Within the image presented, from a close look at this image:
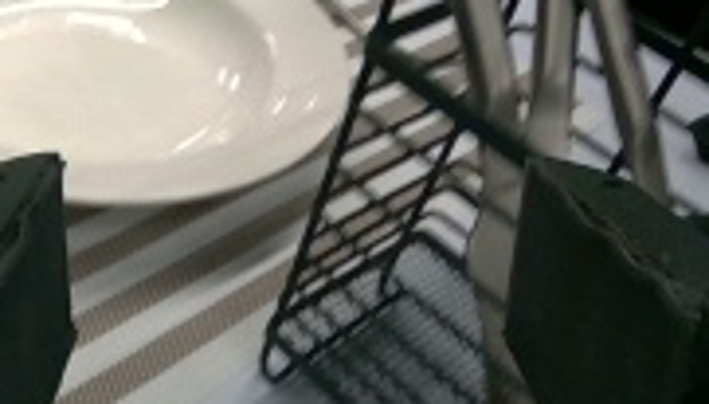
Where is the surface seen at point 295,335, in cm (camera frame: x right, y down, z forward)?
(-2.1, 4.5, 28.6)

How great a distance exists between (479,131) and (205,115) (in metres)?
0.196

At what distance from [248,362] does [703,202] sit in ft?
0.830

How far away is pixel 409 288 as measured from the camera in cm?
29.5

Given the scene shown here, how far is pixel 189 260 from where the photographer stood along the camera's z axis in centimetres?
29.9

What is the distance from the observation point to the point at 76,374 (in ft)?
0.823

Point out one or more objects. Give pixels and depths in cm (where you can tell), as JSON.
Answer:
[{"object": "black wire cutlery basket", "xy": [425, 292]}, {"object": "white deep plate", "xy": [84, 37], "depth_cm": 37.1}]

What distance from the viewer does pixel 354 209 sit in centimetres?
34.3

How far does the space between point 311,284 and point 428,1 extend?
9.78 inches

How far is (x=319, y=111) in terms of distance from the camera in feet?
1.082

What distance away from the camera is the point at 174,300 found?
0.284 metres

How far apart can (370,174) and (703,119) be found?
19.2 centimetres

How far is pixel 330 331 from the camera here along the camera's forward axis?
0.955ft

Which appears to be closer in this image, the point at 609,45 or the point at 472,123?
the point at 472,123

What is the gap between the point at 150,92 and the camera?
0.354m

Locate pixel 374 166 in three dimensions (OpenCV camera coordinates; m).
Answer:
(0.007, -0.015, 0.367)

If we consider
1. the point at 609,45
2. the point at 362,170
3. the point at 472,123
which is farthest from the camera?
the point at 362,170

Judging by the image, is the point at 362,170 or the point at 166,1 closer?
the point at 362,170
